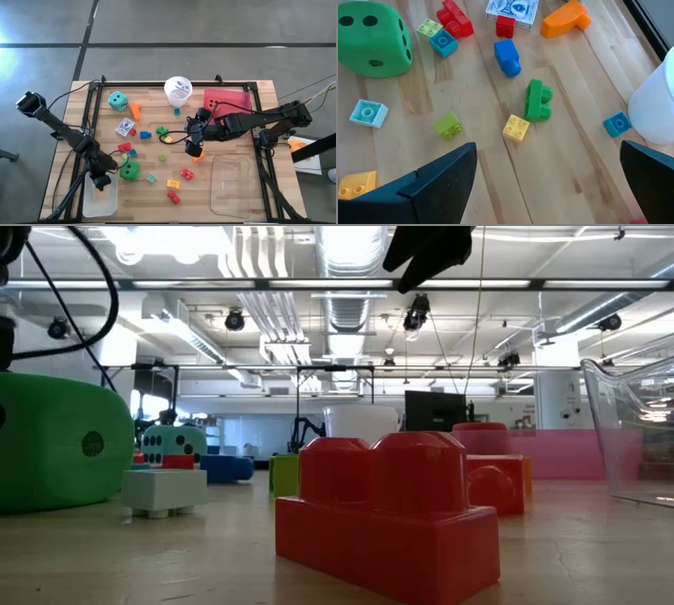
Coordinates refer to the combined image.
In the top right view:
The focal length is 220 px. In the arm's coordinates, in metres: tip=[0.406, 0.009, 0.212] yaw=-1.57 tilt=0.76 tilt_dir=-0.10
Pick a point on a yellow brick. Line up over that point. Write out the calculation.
Yellow brick: pixel (515, 128)
Where the gripper would land: (527, 188)
Gap right in the image ~ -0.020 m
Gap up in the image ~ 0.085 m
Image right, in the arm's axes = (cos(yaw), sin(yaw)) = (cos(-1.57), sin(-1.57)) = (0.001, -1.000)
Image up, in the arm's axes = (-sin(yaw), cos(yaw)) = (1.000, 0.001)
Move = gap right * image right + gap up * image up = -0.020 * (0.001, -1.000) + 0.085 * (1.000, 0.001) = (0.085, 0.020) m
New position = tip + move = (0.406, 0.009) + (0.085, 0.020) = (0.491, 0.029) m
Length of the move = sqrt(0.085**2 + 0.020**2) = 0.087 m
Already lined up (within 0.02 m)? 0.087 >= 0.02, so no
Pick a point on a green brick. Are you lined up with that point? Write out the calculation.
Green brick: pixel (536, 100)
Where the gripper would land: (527, 188)
Gap right in the image ~ 0.009 m
Gap up in the image ~ 0.127 m
Image right, in the arm's axes = (cos(yaw), sin(yaw)) = (cos(-1.57), sin(-1.57)) = (0.001, -1.000)
Image up, in the arm's axes = (-sin(yaw), cos(yaw)) = (1.000, 0.001)
Move = gap right * image right + gap up * image up = 0.009 * (0.001, -1.000) + 0.127 * (1.000, 0.001) = (0.127, -0.009) m
New position = tip + move = (0.406, 0.009) + (0.127, -0.009) = (0.533, 0.000) m
Length of the move = sqrt(0.127**2 + (-0.009)**2) = 0.127 m
Lined up (within 0.02 m)? 0.127 >= 0.02, so no
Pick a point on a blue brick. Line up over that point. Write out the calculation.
Blue brick: pixel (506, 56)
Where the gripper would land: (527, 188)
Gap right in the image ~ -0.040 m
Gap up in the image ~ 0.203 m
Image right, in the arm's axes = (cos(yaw), sin(yaw)) = (cos(-1.57), sin(-1.57)) = (0.001, -1.000)
Image up, in the arm's axes = (-sin(yaw), cos(yaw)) = (1.000, 0.001)
Move = gap right * image right + gap up * image up = -0.040 * (0.001, -1.000) + 0.203 * (1.000, 0.001) = (0.203, 0.040) m
New position = tip + move = (0.406, 0.009) + (0.203, 0.040) = (0.609, 0.049) m
Length of the move = sqrt(0.203**2 + 0.040**2) = 0.207 m
Already lined up (within 0.02 m)? 0.207 >= 0.02, so no
